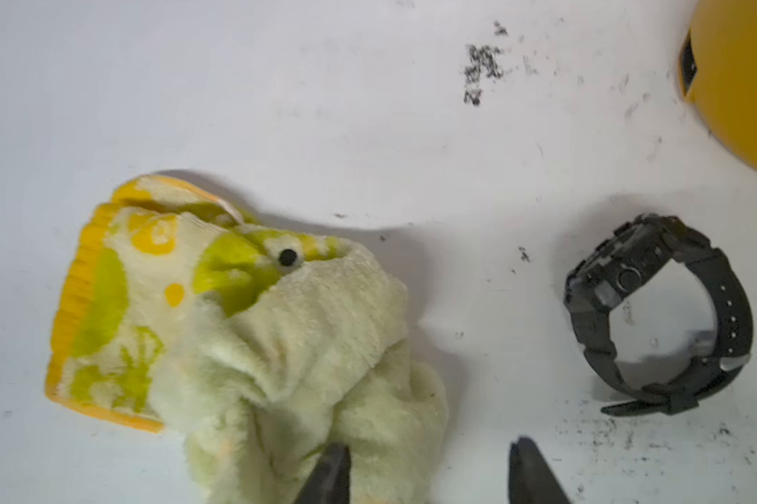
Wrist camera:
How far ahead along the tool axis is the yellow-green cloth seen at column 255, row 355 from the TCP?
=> Around 0.070 m forward.
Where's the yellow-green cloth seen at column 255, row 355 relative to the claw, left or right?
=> I'm going with left.
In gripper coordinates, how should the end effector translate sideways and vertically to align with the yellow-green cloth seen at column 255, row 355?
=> It's 0.067 m left and 0.041 m down.
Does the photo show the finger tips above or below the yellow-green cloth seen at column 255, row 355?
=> The finger tips appear below the yellow-green cloth seen at column 255, row 355 in the photo.
